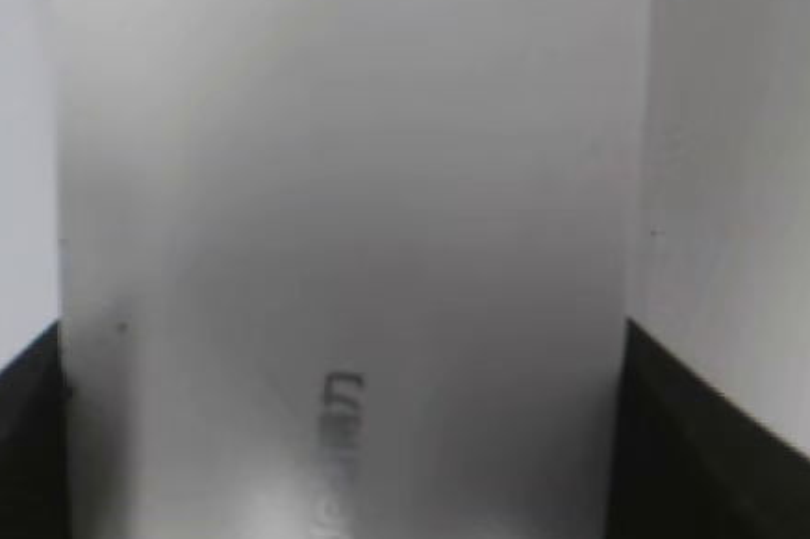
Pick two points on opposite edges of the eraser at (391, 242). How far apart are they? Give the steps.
Physical span ≈ 6.0 cm
Endpoints: (63, 242), (627, 242)
Apparent span = 627 − 63 = 564 px
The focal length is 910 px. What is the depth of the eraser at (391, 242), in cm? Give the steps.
Distance = focal length × physical span / apparent span = 910 × 6.0 / 564 = 9.7 cm
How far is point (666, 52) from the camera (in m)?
0.17
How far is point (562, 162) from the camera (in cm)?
9.5
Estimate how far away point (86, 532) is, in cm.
10.3
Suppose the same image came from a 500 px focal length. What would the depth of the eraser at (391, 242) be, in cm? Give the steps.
Distance = focal length × physical span / apparent span = 500 × 6.0 / 564 = 5.3 cm
